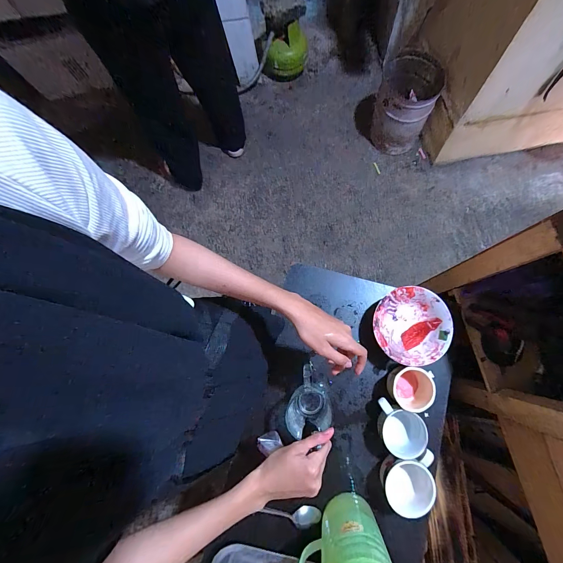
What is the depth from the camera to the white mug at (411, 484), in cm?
51.8
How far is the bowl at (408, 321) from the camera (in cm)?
57.7
